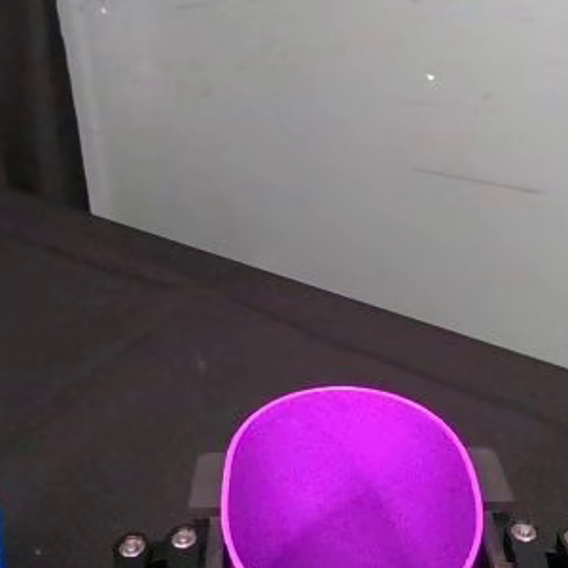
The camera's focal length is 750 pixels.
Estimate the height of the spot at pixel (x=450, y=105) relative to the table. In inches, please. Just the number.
0.7
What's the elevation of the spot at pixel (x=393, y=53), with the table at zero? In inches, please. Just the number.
2.2
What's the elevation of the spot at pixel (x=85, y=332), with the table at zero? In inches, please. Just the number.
0.0
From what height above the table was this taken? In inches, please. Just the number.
9.1
